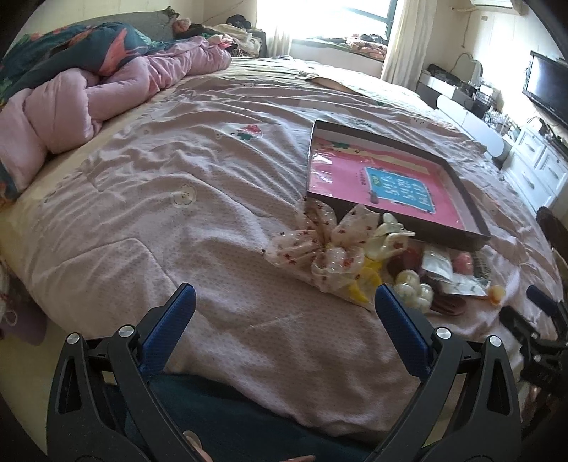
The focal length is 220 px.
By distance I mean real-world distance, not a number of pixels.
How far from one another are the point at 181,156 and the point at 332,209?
0.792ft

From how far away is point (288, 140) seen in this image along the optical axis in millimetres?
365

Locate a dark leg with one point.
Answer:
(230, 418)

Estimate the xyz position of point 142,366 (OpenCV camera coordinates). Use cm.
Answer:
(-4.9, 4.8, 5.3)

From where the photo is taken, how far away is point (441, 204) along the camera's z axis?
0.314 meters

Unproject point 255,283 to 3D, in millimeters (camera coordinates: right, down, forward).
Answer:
(-24, 49, 187)

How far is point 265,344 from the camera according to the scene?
0.510ft

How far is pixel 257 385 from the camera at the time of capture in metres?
0.137

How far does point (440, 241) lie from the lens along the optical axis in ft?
0.797

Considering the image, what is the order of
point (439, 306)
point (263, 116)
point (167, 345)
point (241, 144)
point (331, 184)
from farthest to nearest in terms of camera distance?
point (263, 116) > point (241, 144) > point (331, 184) > point (439, 306) > point (167, 345)

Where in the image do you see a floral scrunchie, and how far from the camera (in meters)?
[318, 242], 0.197 meters

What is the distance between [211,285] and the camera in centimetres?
18.0

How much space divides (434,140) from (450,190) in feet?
1.025

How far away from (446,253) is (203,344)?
0.283 meters

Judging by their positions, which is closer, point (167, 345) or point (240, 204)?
point (167, 345)

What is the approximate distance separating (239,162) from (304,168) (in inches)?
3.80

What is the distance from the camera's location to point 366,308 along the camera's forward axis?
17.8cm

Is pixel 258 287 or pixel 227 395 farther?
pixel 258 287

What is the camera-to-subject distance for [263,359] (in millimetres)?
149
